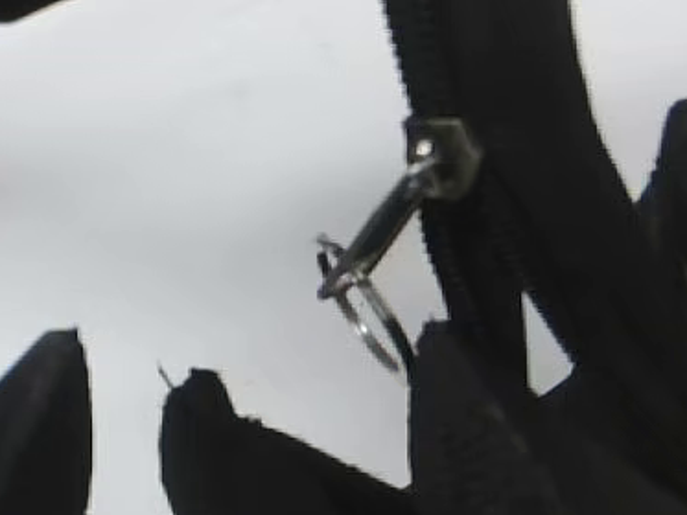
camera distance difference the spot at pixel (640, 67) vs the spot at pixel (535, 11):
28.7 cm.
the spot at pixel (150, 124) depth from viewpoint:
44.2 cm.
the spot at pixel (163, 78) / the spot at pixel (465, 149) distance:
36.9 cm.
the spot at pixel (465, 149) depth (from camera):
11.2 cm.
